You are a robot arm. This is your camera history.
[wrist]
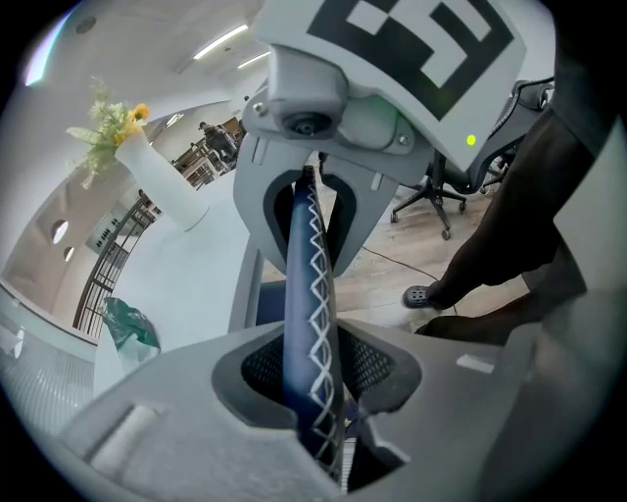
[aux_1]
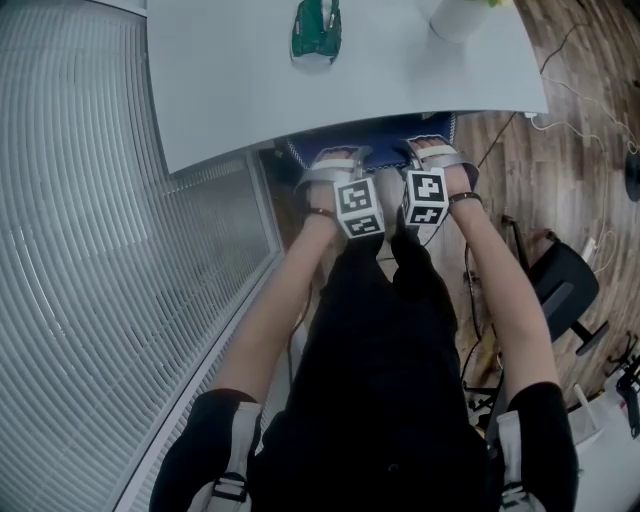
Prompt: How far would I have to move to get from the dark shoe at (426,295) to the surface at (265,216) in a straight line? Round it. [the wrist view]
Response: 34 inches

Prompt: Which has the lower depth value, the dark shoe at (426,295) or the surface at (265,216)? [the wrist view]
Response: The surface at (265,216)

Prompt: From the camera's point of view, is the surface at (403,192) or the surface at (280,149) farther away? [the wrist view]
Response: The surface at (403,192)

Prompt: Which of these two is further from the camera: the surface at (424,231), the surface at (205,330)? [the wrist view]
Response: The surface at (424,231)

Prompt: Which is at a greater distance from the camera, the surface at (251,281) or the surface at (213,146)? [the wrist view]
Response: The surface at (213,146)

